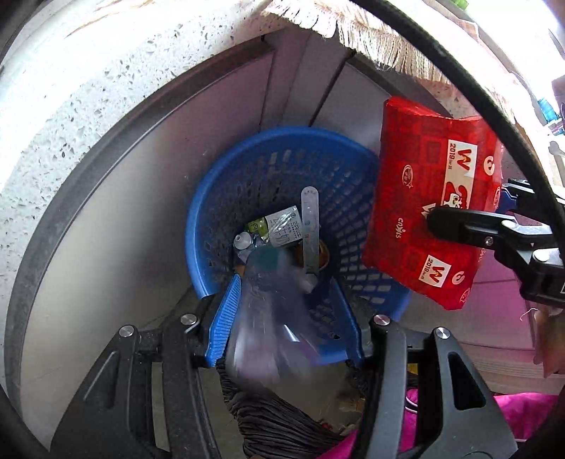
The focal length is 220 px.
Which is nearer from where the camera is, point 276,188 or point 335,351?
point 335,351

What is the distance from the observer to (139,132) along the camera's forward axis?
0.341 ft

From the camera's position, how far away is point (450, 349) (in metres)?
0.05

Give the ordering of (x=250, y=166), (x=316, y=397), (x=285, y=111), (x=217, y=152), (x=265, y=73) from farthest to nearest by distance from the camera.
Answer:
(x=316, y=397) → (x=285, y=111) → (x=250, y=166) → (x=217, y=152) → (x=265, y=73)

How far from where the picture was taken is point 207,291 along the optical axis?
0.562 feet

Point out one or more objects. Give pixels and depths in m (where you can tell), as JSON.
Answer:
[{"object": "dark ribbed cuff", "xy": [268, 413]}, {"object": "red snack pack", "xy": [417, 198]}, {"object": "white speckled stone ledge", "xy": [88, 106]}, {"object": "pink garment", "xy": [523, 417]}, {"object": "clear plastic container", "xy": [268, 318]}, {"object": "grey cabinet panel", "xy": [141, 198], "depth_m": 0.147}]

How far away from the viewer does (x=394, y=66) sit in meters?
0.10

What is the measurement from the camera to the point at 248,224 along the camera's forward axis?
1.314ft

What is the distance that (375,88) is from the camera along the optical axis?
171 mm

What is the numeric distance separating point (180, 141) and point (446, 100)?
0.683ft

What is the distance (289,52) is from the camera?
16.7cm

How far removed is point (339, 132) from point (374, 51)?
0.16 metres

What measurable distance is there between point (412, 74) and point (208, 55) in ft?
0.41

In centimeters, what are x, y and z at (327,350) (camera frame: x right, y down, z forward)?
(4.3, 12.4, 18.4)

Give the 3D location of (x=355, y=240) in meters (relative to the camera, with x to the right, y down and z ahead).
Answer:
(0.121, 0.029, 0.352)

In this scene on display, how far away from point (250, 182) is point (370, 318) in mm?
241

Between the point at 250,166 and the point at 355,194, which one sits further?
the point at 355,194

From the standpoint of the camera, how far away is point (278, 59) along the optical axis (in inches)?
6.46
